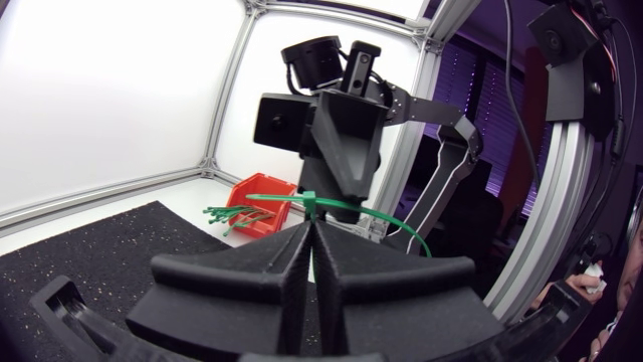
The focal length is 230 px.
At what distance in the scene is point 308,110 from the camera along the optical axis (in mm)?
183

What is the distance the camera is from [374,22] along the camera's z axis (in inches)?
27.00

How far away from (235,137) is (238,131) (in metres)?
0.029

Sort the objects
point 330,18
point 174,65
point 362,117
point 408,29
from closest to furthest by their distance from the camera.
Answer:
point 362,117 < point 174,65 < point 408,29 < point 330,18

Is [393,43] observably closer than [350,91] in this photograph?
No

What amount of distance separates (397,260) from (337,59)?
0.760ft

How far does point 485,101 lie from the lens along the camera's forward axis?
1.950 metres

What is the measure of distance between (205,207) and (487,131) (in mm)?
2705

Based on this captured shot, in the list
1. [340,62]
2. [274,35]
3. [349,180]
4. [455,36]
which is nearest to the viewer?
[349,180]

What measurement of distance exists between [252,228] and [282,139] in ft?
1.328

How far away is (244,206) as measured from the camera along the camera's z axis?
622 mm

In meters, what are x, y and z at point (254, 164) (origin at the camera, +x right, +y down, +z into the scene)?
(-0.227, 0.002, 0.883)

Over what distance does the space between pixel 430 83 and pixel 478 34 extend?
2135 mm

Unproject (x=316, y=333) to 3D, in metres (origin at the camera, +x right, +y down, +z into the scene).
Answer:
(0.009, 0.290, 0.312)

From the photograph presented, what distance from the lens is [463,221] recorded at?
43.42 inches

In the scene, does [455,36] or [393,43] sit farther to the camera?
[455,36]

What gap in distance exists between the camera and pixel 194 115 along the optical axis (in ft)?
2.518

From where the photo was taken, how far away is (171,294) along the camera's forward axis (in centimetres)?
3.5

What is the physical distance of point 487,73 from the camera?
6.209 feet

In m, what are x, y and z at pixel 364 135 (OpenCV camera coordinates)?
(0.036, -0.020, 0.153)

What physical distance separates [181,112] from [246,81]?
0.950 ft

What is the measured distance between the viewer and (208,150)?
0.891 m

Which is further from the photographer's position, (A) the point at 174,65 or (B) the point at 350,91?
(A) the point at 174,65
